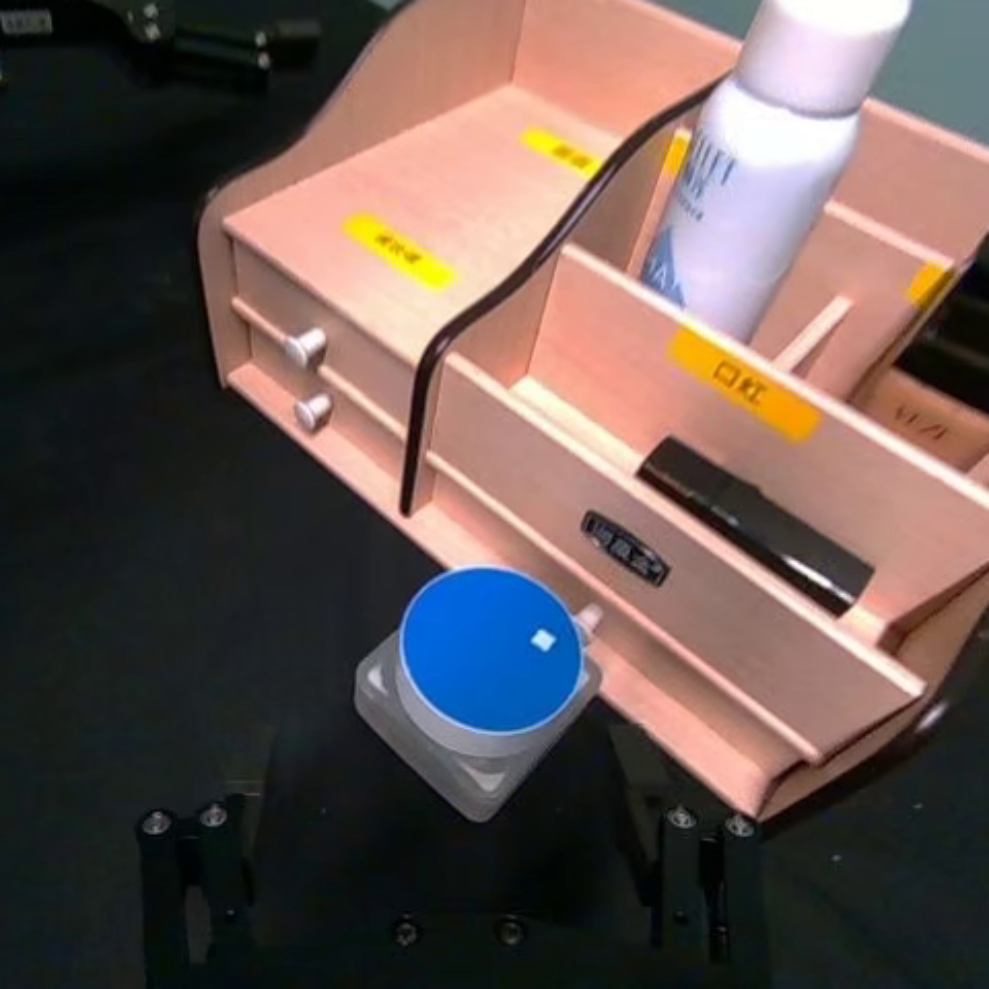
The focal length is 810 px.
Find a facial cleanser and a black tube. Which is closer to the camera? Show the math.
Facial cleanser: pixel (759, 174), depth ~ 22.4 cm
Black tube: pixel (759, 526), depth ~ 25.7 cm
Depths: 22.4 < 25.7
Closer: facial cleanser
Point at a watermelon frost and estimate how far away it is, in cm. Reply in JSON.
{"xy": [491, 660], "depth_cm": 23.2}
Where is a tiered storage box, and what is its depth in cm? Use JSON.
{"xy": [450, 207], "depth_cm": 31.8}
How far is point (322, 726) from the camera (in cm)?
27.4
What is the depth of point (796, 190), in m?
0.225
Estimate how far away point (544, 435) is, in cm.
24.3
